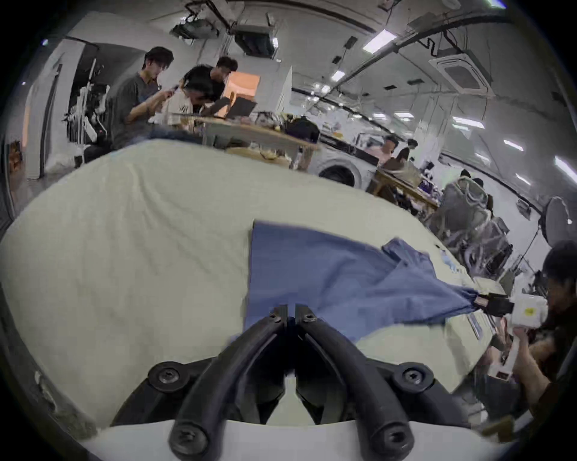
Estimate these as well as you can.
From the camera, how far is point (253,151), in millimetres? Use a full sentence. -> Point (253,151) has a depth from the camera of 1629 millimetres.
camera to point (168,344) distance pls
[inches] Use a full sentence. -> The distance between the lens and point (168,344) is 5.1 inches.
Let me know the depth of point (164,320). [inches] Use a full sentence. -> The estimated depth of point (164,320) from the camera is 5.8 inches.
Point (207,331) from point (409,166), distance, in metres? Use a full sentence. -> The vector from point (207,331) to point (409,166) has a length of 1.909 metres.
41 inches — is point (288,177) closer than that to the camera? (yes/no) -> Yes.
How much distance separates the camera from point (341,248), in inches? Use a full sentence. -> The camera is separated from point (341,248) by 14.7 inches.
